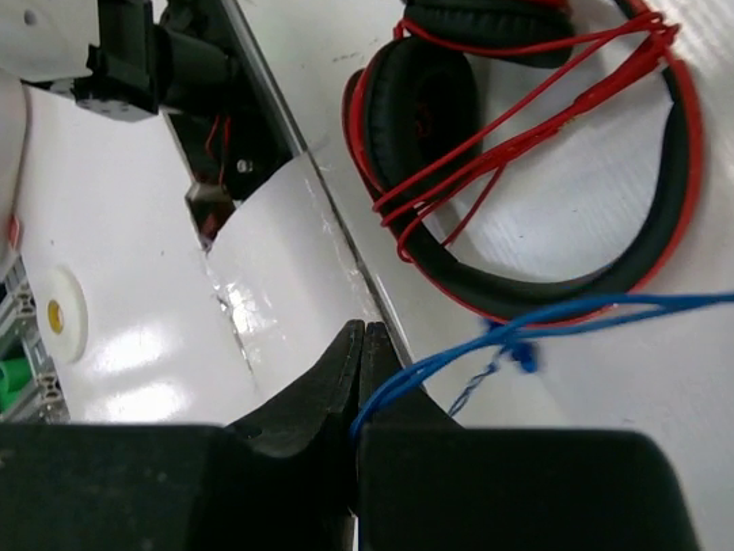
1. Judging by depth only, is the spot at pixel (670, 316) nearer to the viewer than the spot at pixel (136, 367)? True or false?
true
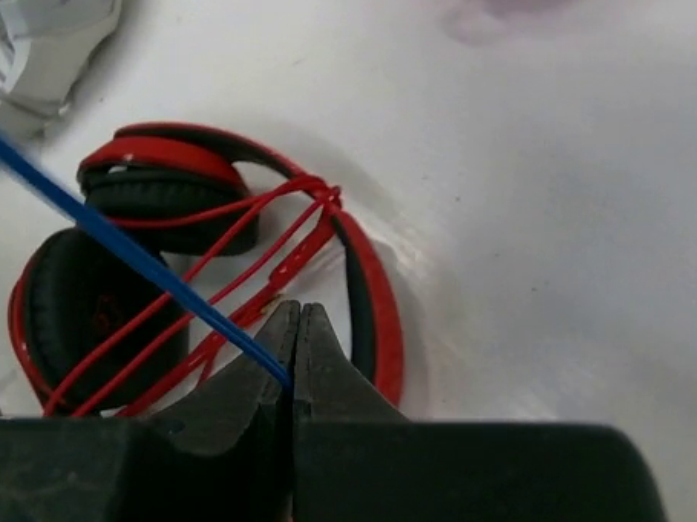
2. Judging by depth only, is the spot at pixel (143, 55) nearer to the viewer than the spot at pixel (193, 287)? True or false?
false
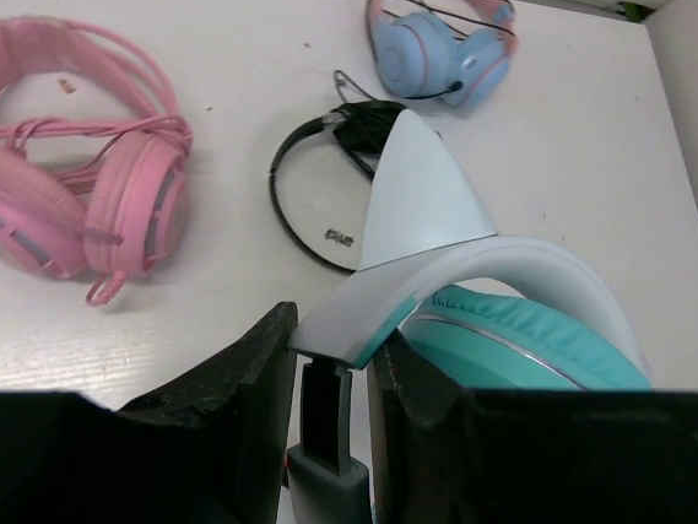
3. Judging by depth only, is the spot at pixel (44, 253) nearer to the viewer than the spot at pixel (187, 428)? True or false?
false
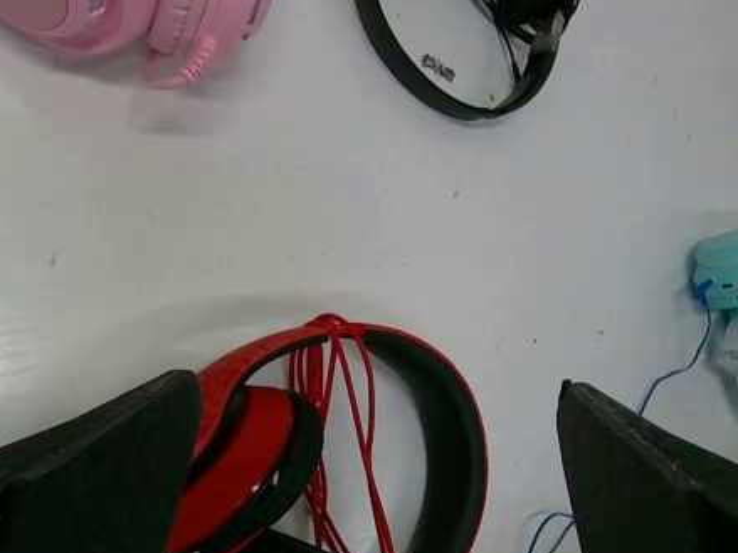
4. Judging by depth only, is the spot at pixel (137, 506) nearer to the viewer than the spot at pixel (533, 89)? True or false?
true
